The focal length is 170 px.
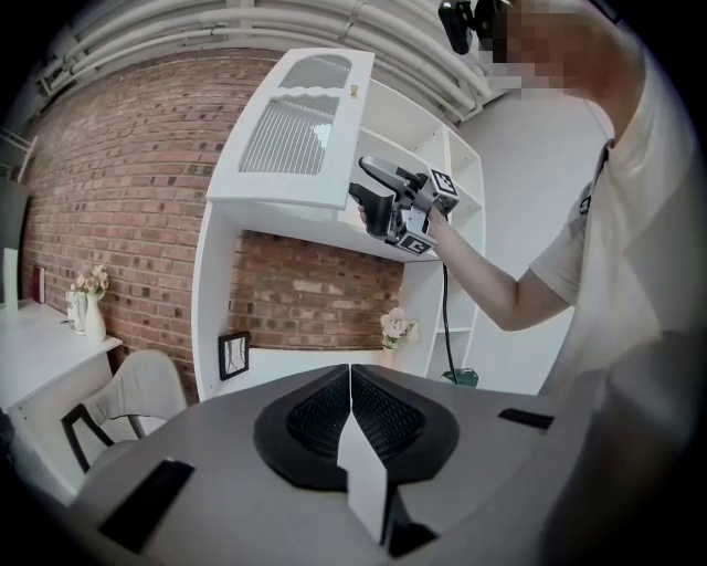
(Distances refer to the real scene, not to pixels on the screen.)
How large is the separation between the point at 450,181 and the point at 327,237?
37.3 centimetres

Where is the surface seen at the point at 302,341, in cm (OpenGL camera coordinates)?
(-20.9, -24.7, -67.3)

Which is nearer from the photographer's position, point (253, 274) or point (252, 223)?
point (252, 223)

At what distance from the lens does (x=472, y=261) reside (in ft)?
0.845

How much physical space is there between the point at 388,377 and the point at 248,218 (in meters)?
0.479

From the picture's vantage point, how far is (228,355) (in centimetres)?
43.2

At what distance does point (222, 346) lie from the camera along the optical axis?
0.412 metres

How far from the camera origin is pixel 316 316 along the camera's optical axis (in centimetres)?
68.8

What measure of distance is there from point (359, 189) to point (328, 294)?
479 mm

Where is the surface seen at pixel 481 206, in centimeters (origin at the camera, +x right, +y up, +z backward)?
(60.9, 36.2, -62.3)

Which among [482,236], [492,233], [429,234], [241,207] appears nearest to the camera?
[429,234]

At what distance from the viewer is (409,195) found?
0.823 ft

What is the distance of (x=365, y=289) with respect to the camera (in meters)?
0.765

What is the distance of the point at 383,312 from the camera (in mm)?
816

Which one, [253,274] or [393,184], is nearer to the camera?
[393,184]

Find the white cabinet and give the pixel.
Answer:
(214, 322)

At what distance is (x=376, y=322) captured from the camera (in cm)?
80.3

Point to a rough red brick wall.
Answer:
(122, 199)

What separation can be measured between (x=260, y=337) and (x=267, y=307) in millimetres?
129
